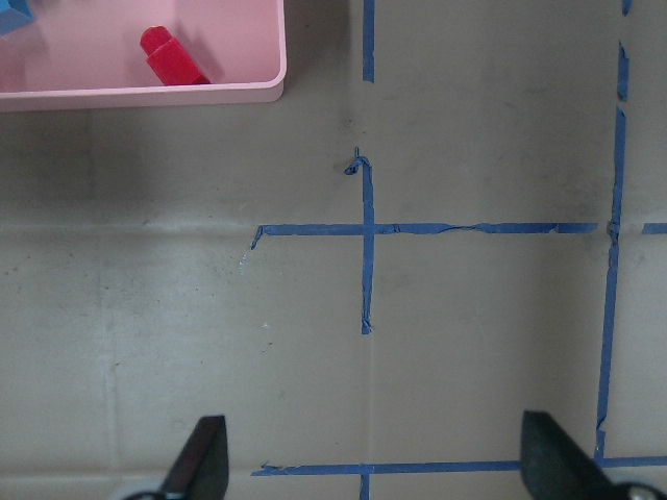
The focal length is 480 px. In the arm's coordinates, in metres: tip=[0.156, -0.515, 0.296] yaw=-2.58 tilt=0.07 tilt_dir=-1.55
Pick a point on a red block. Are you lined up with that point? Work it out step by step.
Red block: at (170, 61)
Spot straight below the gripper: (337, 295)
Offset right in the picture ≈ -0.136 m
Offset up in the picture ≈ 0.205 m
Picture right, in the arm's axes = (cos(yaw), sin(yaw)) = (cos(-2.58), sin(-2.58)) = (-0.846, -0.533)
Picture up, in the arm's axes = (-sin(yaw), cos(yaw)) = (0.533, -0.846)
Move = offset right × picture right + offset up × picture up = -0.136 × (-0.846, -0.533) + 0.205 × (0.533, -0.846) = (0.224, -0.101) m
Target = tip + move = (0.156, -0.515) + (0.224, -0.101) = (0.380, -0.616) m
Distance to move = √(0.224² + (-0.101)²) = 0.246 m
Lined up (within 0.02 m)? 0.246 ≥ 0.02, so no
